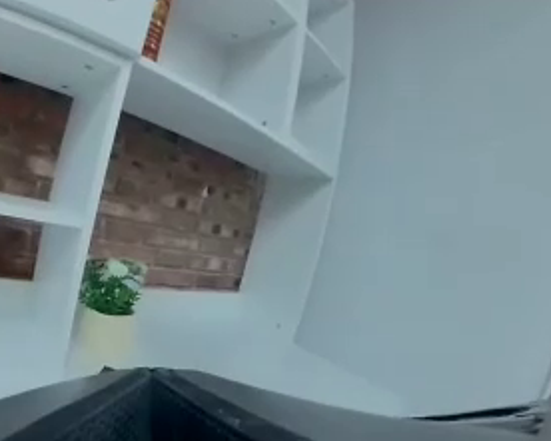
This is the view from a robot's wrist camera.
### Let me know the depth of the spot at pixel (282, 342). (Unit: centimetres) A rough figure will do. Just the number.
90

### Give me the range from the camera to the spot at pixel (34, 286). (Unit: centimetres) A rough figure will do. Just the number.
45

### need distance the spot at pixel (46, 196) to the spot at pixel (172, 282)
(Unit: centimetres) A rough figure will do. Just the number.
47

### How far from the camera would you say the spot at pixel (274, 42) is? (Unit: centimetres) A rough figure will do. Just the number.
75

